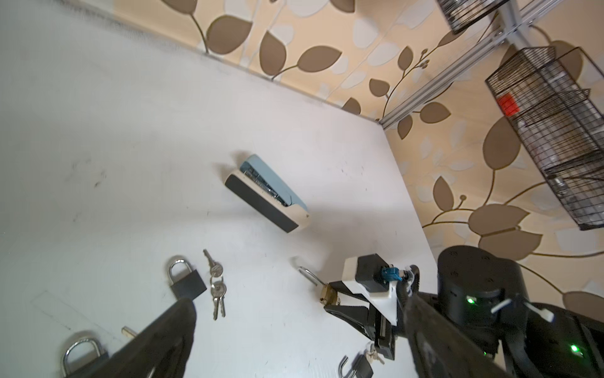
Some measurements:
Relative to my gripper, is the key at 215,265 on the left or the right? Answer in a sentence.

To reach the key at 215,265, the hand has to go left.

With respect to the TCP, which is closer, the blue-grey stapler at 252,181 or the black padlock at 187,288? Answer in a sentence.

The jaws are nearer to one of the blue-grey stapler at 252,181 and the black padlock at 187,288, namely the black padlock.

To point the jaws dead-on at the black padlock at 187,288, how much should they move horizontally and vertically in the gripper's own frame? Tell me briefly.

You'd move 0.135 metres left and 0.126 metres down.

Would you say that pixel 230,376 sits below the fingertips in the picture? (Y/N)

Y.

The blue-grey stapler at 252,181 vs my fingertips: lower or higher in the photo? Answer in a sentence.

The blue-grey stapler at 252,181 is higher in the photo.

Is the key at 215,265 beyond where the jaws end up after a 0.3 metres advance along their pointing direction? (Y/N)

N

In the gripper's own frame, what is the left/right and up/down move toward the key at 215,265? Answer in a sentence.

It's 0.116 metres left and 0.129 metres down in the gripper's frame.

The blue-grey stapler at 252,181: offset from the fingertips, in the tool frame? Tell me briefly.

It's 0.073 metres left, 0.052 metres down and 0.240 metres forward.

